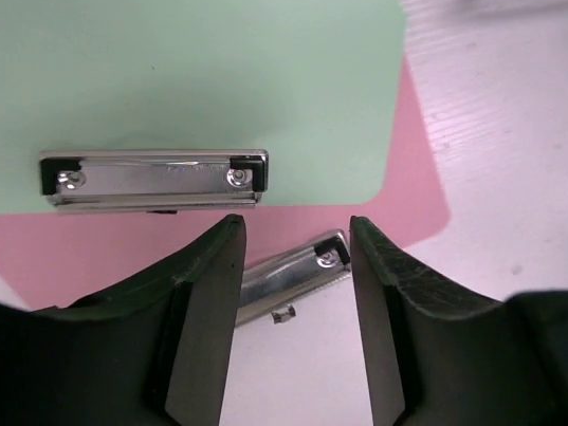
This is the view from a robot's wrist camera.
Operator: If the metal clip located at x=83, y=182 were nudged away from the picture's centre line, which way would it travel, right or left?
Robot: left
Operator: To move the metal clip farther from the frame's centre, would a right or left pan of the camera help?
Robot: right
